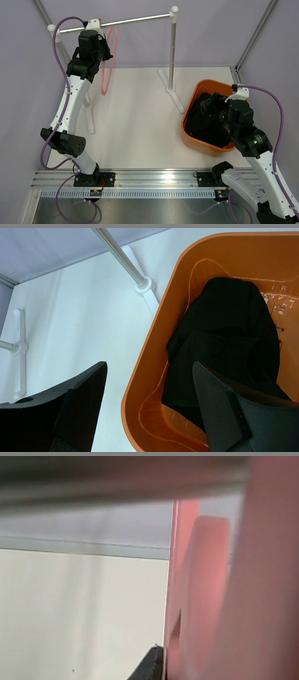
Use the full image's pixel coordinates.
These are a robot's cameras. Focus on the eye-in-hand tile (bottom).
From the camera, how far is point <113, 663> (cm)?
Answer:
About 54 cm.
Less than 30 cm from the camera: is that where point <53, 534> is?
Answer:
no
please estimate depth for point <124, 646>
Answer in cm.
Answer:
Maybe 55 cm.
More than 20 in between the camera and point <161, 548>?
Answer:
yes
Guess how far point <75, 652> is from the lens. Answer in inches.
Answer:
The depth is 21 in.
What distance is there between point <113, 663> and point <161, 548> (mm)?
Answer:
They're about 207 mm apart.
